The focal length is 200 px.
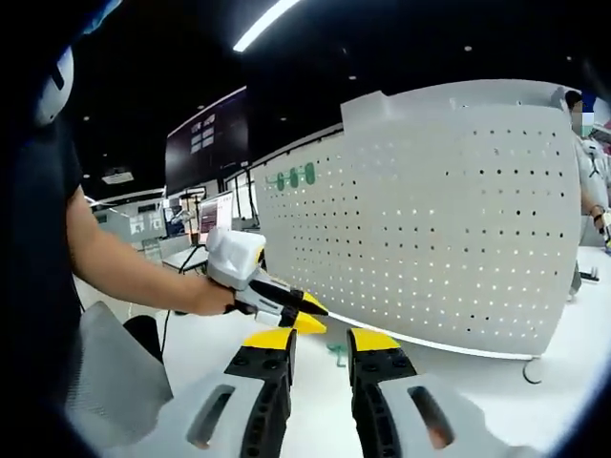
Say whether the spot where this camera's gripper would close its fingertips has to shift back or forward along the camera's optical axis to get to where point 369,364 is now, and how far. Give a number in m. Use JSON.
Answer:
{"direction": "back", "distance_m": 0.059}

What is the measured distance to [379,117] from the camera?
2492mm

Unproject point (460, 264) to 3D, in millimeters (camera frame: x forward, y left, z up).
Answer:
(227, -197, -41)

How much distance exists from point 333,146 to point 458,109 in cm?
22.6

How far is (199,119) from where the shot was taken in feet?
2.278

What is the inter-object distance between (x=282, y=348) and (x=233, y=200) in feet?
2.671

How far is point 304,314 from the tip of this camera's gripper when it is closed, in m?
0.150

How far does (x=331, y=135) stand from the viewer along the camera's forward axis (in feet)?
12.477

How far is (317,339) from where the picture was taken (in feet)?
1.160

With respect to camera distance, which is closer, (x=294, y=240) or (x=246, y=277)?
(x=246, y=277)

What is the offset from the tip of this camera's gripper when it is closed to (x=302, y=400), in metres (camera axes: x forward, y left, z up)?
(0.081, 0.033, -0.172)

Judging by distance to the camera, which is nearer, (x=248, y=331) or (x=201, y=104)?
(x=248, y=331)

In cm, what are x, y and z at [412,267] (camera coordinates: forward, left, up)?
(28.2, -14.5, -4.9)

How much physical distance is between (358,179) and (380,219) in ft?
0.247

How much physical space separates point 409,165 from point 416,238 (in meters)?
0.105

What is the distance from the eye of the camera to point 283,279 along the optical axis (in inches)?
21.62

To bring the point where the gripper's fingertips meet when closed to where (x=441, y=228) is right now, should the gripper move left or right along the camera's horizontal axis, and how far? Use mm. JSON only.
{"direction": "right", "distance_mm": 158}

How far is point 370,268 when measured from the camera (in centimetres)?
33.8

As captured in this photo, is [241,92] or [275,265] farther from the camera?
[241,92]

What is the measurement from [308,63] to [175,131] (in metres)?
1.920

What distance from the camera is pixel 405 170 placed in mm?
261

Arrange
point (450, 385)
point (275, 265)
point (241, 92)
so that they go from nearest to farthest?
point (450, 385) < point (275, 265) < point (241, 92)

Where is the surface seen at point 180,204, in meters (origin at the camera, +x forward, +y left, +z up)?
(4.680, 3.836, 0.862)

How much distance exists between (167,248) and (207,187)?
163.8cm

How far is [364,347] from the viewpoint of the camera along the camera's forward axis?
0.266ft

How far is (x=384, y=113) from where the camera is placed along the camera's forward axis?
2.422 metres

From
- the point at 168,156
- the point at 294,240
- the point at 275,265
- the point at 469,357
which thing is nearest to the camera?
the point at 469,357
